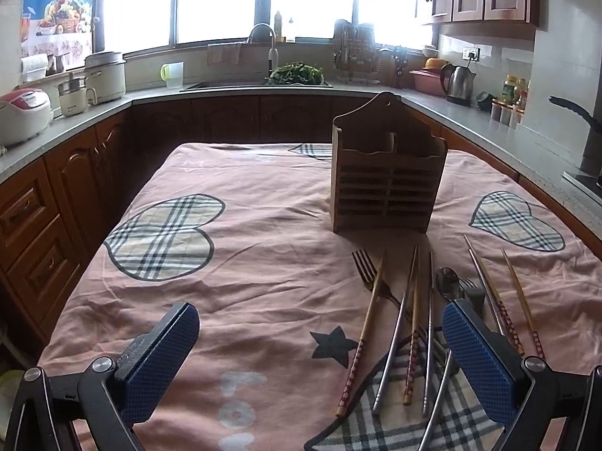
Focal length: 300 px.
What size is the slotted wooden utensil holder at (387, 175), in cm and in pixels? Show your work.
Physical span ≈ 19.2 cm
Opposite edges: (387, 229), (391, 92)
Span in the image = sqrt((391 - 387)^2 + (229 - 92)^2) = 137 px
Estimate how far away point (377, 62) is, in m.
1.643
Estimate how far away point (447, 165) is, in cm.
66.2
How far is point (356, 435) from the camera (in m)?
0.174
